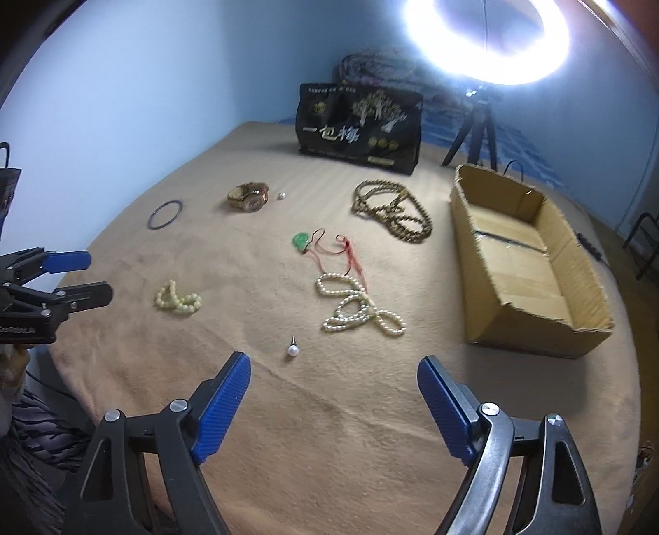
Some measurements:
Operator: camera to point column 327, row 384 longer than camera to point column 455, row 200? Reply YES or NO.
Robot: NO
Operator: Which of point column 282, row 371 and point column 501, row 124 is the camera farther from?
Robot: Point column 501, row 124
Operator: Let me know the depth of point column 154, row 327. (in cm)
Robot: 22.2 centimetres
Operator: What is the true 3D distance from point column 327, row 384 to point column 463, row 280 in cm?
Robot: 17.2 centimetres
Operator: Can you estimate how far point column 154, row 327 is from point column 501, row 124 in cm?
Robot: 169.9 centimetres
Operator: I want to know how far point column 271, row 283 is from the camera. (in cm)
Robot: 25.3 centimetres
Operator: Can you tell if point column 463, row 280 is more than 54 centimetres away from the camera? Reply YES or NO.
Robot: NO
